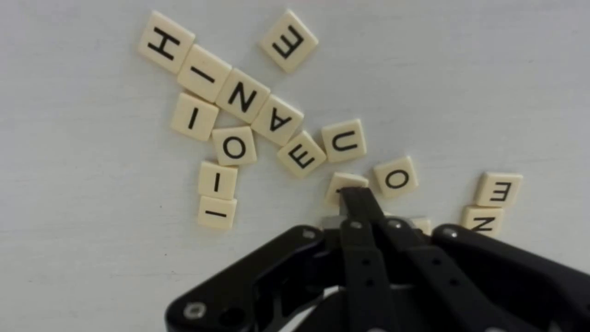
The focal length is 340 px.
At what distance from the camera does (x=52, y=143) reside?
0.165 m

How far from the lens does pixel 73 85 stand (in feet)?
0.500

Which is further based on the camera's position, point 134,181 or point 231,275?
point 134,181

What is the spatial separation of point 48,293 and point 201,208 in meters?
0.124

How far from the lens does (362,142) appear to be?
0.163 metres

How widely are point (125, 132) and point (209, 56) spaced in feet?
0.190

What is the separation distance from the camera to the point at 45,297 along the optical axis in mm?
212

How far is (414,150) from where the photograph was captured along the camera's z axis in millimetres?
166

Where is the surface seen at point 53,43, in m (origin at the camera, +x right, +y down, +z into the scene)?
(-0.104, -0.053, 0.145)

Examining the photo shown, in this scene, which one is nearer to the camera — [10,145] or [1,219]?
[10,145]

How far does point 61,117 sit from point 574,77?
0.234m

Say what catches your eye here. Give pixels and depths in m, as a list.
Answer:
- partly hidden tile [349,182]: 0.171 m
- white table [83,267]: 0.201 m

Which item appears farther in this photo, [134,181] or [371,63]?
[134,181]

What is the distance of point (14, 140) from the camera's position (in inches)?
6.49

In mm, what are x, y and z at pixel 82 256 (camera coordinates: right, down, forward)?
(-125, 52, 197)

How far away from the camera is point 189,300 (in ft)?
0.290

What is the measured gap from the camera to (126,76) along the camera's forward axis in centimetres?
15.1
